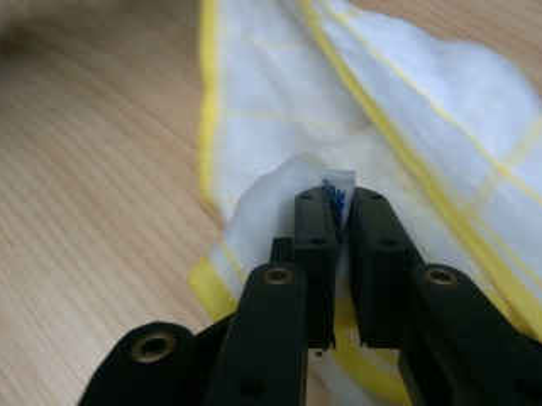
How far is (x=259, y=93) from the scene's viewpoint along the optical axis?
0.589 ft

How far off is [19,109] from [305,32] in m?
0.150

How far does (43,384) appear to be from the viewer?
133 mm

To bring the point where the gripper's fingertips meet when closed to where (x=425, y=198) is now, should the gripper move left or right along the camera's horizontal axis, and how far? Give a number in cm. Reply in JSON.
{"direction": "right", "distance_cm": 4.4}

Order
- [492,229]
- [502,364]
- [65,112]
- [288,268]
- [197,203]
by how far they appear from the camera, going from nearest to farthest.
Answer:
[502,364]
[288,268]
[492,229]
[197,203]
[65,112]

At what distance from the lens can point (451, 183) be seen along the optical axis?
0.478 ft

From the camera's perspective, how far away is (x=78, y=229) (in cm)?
16.1

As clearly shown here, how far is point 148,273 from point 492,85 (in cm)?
16.8

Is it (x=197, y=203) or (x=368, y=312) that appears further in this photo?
(x=197, y=203)

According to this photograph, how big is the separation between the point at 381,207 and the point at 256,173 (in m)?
0.075

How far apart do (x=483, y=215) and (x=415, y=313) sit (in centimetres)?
9.4

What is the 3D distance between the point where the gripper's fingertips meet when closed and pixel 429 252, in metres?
0.042

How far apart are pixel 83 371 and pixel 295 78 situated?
152mm

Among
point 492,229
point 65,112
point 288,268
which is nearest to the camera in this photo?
point 288,268

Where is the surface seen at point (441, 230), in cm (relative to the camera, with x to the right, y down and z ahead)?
(6.4, 1.1, 13.3)

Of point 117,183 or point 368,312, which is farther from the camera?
point 117,183

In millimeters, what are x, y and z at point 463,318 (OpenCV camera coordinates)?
(32, 19, 58)

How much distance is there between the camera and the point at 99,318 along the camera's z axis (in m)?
0.143

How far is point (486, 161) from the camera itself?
149 millimetres

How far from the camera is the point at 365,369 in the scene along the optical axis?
0.100 meters

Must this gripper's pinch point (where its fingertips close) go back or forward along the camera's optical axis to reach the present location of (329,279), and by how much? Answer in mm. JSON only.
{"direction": "back", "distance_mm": 33}

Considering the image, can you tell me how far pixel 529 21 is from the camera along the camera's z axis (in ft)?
0.666

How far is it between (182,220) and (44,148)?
80mm

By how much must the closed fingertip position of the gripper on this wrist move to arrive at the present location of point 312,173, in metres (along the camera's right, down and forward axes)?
(-0.003, -0.017, 0.017)

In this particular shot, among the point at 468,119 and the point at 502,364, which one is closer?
the point at 502,364

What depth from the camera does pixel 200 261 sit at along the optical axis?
0.144 m

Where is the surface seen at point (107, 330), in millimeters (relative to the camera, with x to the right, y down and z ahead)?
(-60, 47, 140)
